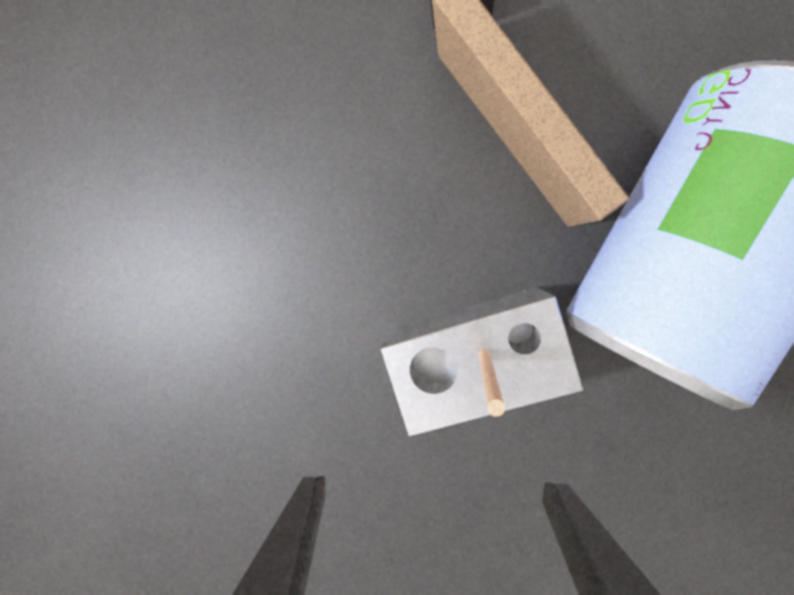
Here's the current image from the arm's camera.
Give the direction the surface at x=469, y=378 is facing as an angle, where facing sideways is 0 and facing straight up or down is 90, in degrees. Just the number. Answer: 90
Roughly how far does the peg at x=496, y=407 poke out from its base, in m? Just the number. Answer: 0.065
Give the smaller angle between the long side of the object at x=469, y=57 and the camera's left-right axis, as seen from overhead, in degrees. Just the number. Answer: 52
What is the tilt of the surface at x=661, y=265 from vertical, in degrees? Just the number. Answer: 48
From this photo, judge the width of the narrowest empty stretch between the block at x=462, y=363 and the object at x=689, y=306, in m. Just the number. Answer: 0.005
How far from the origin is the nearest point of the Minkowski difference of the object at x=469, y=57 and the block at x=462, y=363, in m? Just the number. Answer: 0.032
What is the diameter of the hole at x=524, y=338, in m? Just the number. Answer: 0.013
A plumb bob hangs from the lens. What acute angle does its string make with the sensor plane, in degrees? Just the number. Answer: 81
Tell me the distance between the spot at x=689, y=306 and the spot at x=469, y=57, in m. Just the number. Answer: 0.120
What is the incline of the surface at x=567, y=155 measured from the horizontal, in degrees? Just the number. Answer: 0
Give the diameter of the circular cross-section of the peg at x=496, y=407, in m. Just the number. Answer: 0.005
